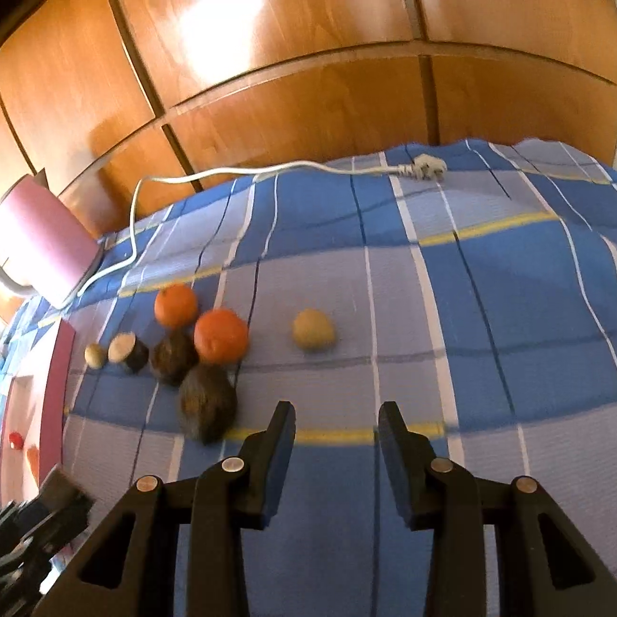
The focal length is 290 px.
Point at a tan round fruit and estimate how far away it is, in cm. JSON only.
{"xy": [314, 332], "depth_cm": 17.5}
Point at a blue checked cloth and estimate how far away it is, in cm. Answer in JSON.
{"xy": [536, 313], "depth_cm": 16.4}
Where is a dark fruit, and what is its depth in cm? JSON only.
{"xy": [206, 393], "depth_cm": 15.2}
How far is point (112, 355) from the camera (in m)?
0.195
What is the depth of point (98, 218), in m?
0.418
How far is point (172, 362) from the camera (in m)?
0.181
